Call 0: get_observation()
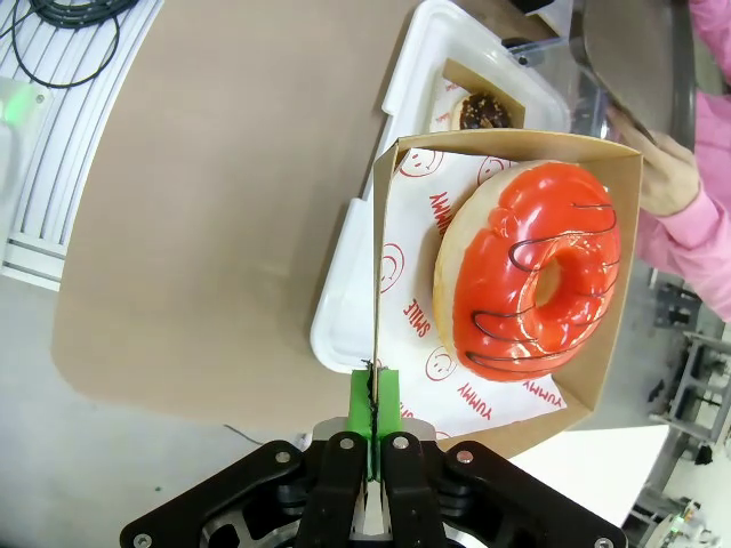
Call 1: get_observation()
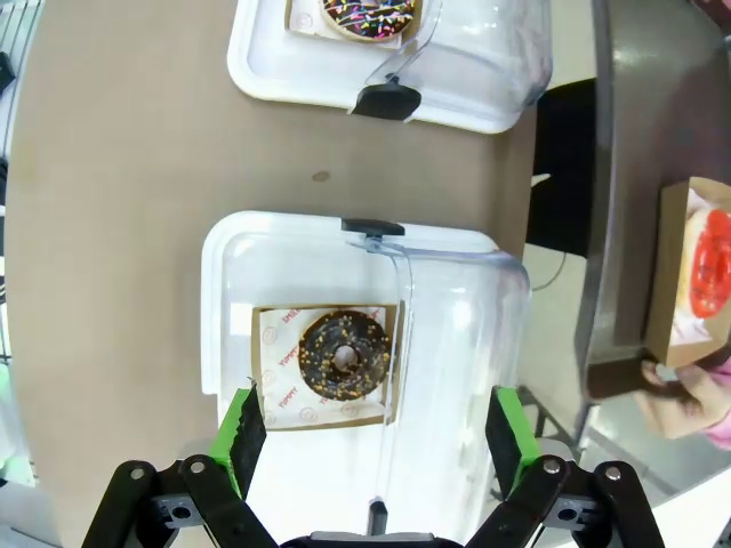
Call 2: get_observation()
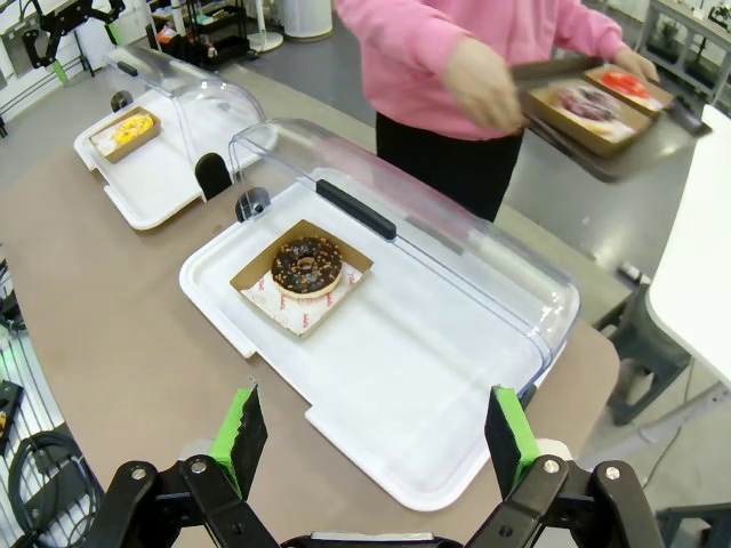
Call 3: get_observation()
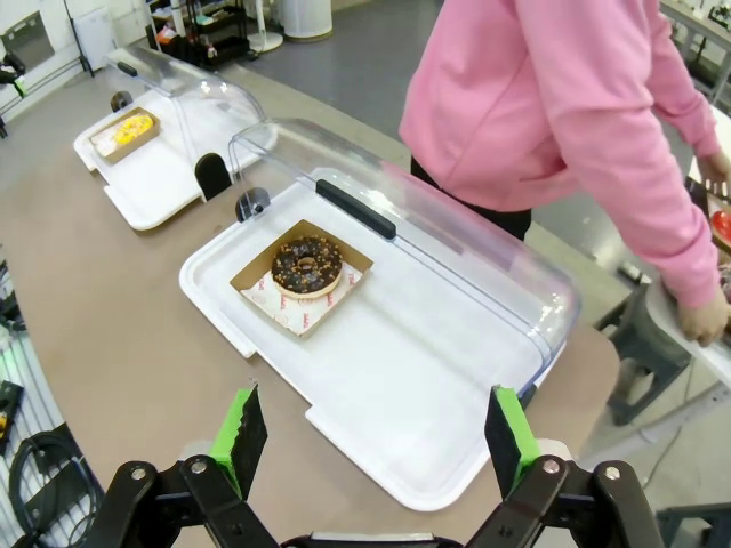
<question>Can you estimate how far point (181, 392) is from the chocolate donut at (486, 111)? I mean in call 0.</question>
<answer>Approximately 0.473 meters.</answer>
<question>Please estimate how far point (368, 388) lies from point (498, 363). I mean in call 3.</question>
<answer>Approximately 0.161 meters.</answer>
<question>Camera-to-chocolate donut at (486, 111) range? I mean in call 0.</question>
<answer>Approximately 0.464 meters.</answer>
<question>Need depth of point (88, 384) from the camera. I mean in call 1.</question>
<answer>Approximately 0.376 meters.</answer>
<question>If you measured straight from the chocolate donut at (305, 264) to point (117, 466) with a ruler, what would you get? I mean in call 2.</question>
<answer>Approximately 0.359 meters.</answer>
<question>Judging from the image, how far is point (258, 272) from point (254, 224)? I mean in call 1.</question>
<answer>Approximately 0.048 meters.</answer>
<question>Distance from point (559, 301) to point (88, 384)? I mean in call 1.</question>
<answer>Approximately 1.607 meters.</answer>
